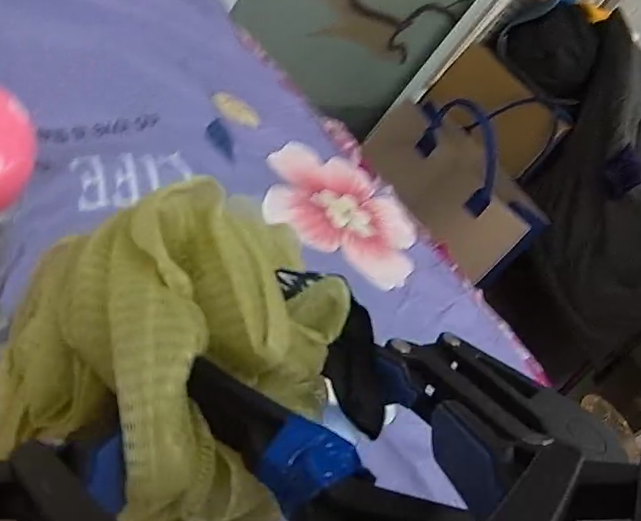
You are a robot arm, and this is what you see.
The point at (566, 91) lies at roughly one hundred thirty-one centimetres from the camera.
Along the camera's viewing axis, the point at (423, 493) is thirty-five centimetres out.
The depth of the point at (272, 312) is seventeen centimetres.
